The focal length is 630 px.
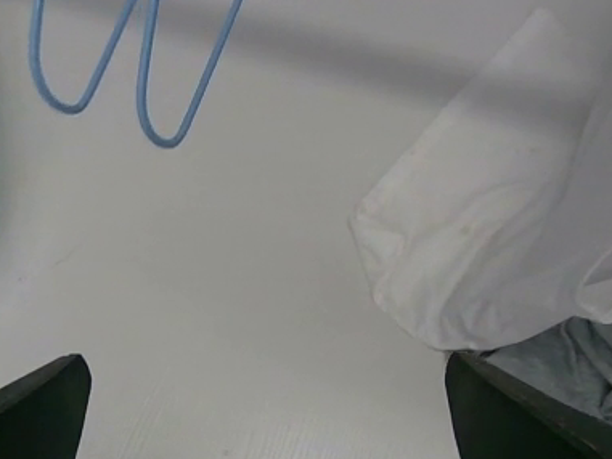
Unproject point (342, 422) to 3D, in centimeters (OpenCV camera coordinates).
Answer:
(2.9, 15.0, 47.6)

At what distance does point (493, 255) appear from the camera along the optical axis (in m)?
0.516

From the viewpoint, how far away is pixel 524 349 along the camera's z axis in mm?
471

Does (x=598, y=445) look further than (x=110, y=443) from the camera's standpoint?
No

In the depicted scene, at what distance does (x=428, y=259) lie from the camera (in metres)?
0.529

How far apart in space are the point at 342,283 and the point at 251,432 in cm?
14.3

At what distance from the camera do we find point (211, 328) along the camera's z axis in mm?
515

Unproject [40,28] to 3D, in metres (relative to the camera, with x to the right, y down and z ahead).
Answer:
(-0.276, -0.208, 0.657)

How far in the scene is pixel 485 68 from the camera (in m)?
0.605

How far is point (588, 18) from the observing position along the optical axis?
2.036 feet

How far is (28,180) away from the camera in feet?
1.930

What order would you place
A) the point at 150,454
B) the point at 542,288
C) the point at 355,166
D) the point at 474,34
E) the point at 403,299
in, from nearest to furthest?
1. the point at 542,288
2. the point at 150,454
3. the point at 403,299
4. the point at 355,166
5. the point at 474,34

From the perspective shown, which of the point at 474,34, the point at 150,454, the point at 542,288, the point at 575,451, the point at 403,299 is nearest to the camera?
the point at 575,451

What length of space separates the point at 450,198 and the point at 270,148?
6.57 inches

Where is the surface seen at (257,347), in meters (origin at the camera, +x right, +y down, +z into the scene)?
(-0.040, 0.097, 0.506)

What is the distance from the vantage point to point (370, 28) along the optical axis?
63.4 centimetres

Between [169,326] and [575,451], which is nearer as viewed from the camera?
[575,451]

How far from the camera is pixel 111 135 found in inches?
23.74

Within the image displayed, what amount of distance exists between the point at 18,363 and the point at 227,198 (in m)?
0.231

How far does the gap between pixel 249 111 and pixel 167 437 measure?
0.307m

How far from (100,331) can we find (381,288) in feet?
0.787

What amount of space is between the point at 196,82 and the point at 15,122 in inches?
7.29

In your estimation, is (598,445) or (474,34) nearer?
(598,445)
